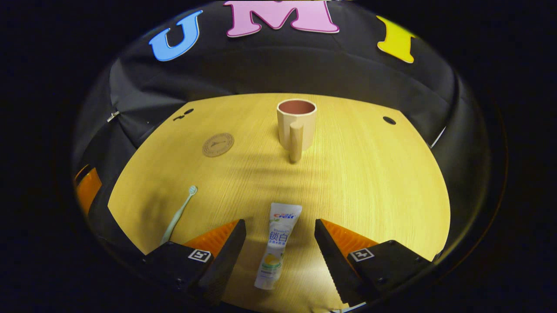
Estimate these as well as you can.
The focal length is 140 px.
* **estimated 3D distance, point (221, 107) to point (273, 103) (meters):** 0.217
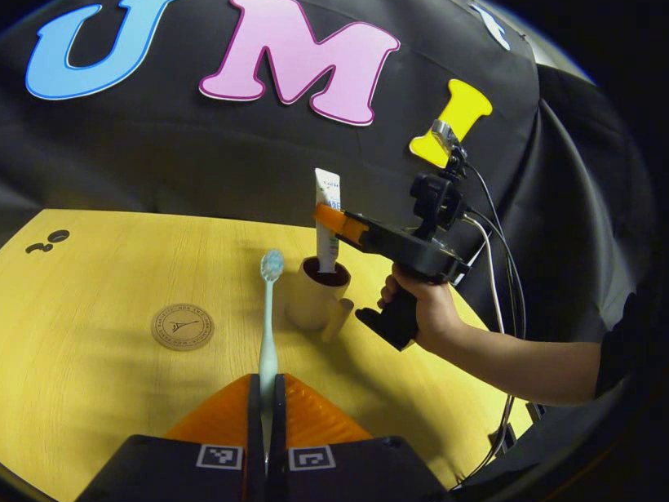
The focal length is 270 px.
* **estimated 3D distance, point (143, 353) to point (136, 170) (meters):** 0.421
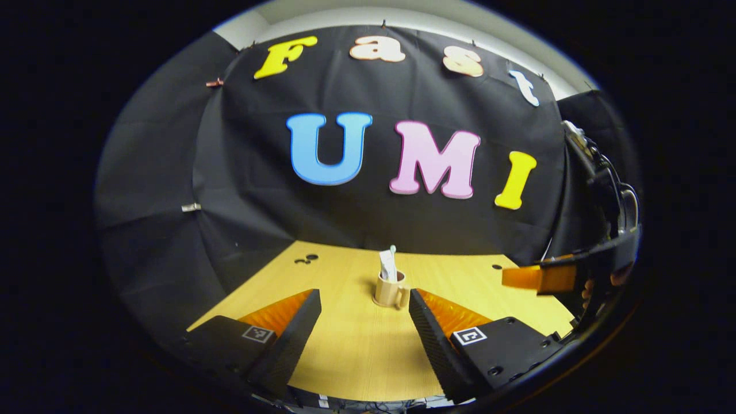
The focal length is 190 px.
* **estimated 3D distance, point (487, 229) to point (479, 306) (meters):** 0.474
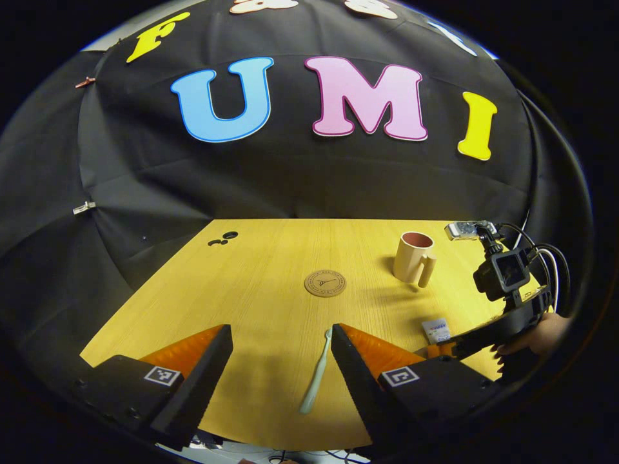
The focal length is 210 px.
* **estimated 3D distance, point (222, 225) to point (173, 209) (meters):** 0.204
